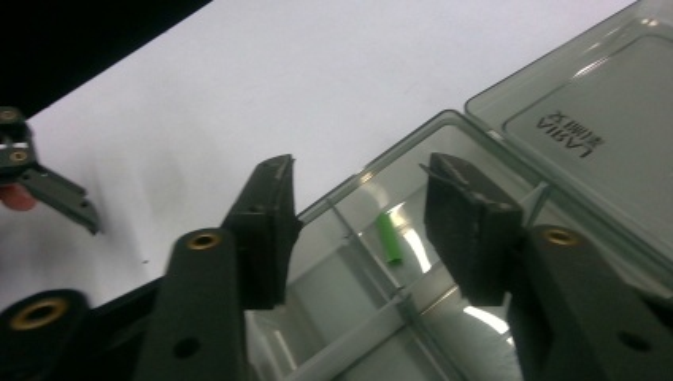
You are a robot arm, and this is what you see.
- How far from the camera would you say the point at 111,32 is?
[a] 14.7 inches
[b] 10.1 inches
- [a]
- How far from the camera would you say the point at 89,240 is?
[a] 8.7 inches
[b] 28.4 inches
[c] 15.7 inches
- [a]
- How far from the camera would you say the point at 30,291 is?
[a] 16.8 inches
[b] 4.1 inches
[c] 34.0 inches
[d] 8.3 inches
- [d]
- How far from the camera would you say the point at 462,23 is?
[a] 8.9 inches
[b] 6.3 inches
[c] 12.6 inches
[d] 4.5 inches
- [a]
